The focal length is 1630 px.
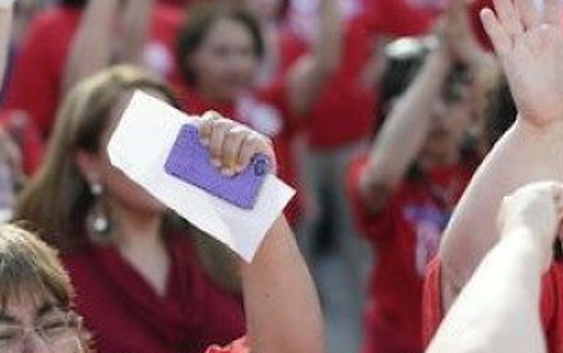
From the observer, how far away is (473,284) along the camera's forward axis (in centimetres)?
240

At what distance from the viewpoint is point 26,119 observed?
230 inches

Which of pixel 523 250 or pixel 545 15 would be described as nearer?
pixel 523 250

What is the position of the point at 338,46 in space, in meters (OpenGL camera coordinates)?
(0.24, 0.55, -6.98)

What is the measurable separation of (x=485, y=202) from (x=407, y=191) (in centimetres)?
251

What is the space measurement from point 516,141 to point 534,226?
16.8 inches

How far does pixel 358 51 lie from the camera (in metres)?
9.19

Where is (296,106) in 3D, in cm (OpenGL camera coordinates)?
(7, 31, -733)

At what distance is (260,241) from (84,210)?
1494mm

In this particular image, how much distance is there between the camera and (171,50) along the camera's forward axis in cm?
757

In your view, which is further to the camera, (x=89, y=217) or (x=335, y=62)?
(x=335, y=62)

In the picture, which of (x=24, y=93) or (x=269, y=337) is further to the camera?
(x=24, y=93)

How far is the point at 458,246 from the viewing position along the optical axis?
2.92 metres

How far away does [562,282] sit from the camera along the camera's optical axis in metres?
3.24

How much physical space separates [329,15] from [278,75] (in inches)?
71.3

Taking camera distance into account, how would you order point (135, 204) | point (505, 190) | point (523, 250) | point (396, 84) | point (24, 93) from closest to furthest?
point (523, 250), point (505, 190), point (135, 204), point (396, 84), point (24, 93)

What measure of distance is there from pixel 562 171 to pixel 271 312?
1.91 feet

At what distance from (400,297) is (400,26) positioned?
4441 mm

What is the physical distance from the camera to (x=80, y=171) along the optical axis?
4.42 meters

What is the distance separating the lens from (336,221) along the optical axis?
9.33m

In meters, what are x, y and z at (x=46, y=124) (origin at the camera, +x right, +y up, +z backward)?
(-0.97, 0.22, -6.70)

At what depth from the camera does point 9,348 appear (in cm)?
285

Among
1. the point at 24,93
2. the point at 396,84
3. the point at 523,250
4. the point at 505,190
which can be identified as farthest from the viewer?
the point at 24,93
